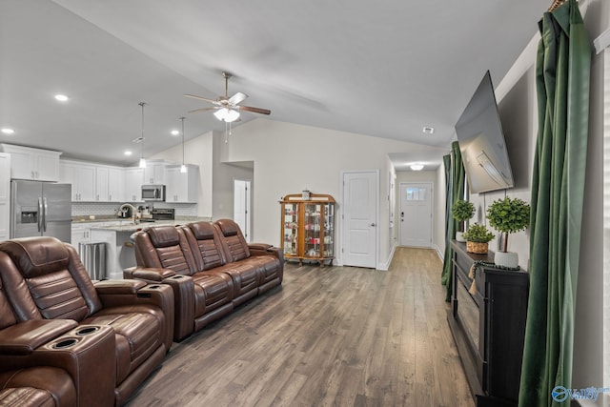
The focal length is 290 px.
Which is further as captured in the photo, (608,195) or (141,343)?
(141,343)

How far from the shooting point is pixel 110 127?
5.75 meters

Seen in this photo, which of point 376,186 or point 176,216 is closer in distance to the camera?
point 376,186

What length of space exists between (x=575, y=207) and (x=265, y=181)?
5.93m

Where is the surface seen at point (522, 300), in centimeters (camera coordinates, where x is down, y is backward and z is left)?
(60, -180, -134)

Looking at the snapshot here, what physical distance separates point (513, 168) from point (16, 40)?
17.6 feet

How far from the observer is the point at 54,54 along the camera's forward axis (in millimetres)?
3678

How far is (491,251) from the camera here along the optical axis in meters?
2.66

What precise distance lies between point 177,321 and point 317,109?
11.3ft

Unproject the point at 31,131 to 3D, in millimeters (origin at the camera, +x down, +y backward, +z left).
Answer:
(-1288, -5203, 4856)

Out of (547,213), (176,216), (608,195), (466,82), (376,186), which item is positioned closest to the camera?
(608,195)

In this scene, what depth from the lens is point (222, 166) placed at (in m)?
7.43

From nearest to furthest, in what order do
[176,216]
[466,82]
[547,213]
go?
[547,213] → [466,82] → [176,216]

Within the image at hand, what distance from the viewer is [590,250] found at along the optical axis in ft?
4.50

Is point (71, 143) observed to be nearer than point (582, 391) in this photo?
No

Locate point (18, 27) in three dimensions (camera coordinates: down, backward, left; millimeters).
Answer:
(-1931, -3203, 3136)

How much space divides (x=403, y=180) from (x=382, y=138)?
137 inches

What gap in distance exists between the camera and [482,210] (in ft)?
10.5

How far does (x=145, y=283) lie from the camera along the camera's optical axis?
8.27ft

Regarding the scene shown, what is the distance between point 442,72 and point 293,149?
170 inches

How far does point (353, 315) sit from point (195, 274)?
1950 millimetres

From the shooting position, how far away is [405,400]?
1.98m

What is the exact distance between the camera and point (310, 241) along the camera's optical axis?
6176 millimetres
